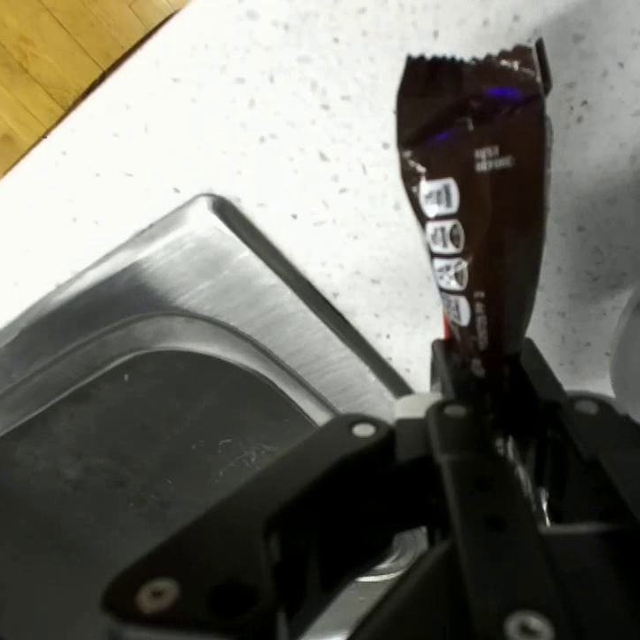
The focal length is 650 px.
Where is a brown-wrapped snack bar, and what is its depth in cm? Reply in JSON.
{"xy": [473, 130], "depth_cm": 11.9}
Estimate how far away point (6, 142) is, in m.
1.182
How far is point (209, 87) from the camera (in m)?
0.190
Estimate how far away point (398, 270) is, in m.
0.219
